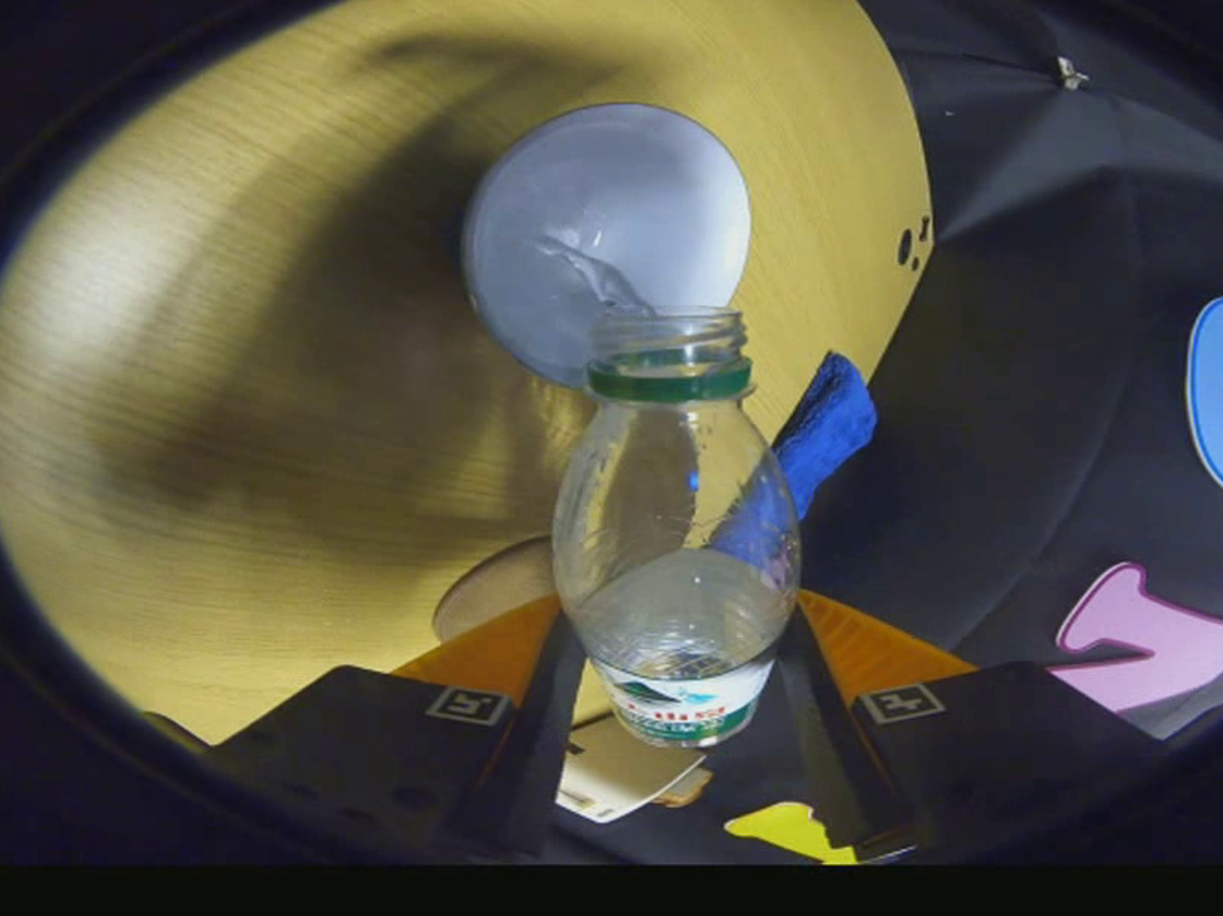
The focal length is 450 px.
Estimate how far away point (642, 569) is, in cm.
9.9
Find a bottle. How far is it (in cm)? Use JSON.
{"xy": [673, 520], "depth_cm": 9.6}
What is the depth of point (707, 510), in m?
0.097
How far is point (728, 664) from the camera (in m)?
0.105
